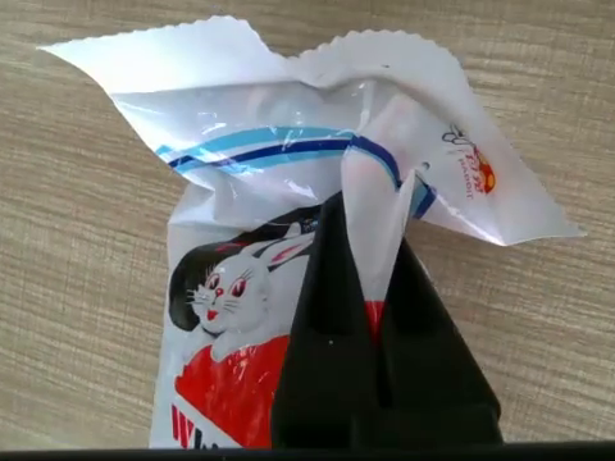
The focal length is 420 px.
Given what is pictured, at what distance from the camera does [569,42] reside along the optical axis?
13.2 centimetres

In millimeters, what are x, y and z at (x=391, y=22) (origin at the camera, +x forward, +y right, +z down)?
(144, 29, -72)

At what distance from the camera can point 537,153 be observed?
13.6 cm

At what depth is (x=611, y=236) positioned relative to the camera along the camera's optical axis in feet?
0.432

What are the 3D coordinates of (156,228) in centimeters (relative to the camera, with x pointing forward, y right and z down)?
(17.0, -6.0, -0.1)

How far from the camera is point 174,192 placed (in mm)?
168

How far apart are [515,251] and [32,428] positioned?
0.215m

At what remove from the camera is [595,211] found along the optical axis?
0.133 meters

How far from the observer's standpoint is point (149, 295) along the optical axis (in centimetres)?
17.1

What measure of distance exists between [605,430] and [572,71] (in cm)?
11.6

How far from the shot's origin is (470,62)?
5.49 inches

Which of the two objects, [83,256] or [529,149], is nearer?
[529,149]

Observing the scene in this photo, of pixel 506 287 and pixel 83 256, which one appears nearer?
pixel 506 287

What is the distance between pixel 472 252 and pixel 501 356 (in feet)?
0.118

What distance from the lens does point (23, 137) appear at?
0.184 meters

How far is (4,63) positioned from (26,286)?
96mm

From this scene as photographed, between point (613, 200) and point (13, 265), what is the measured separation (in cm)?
23.8

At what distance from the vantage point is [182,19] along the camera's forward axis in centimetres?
15.8

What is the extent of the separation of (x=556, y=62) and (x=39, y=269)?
217 mm

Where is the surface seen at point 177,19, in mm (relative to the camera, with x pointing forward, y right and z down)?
(159, -49, -79)

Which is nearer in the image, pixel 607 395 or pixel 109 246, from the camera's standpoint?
pixel 607 395
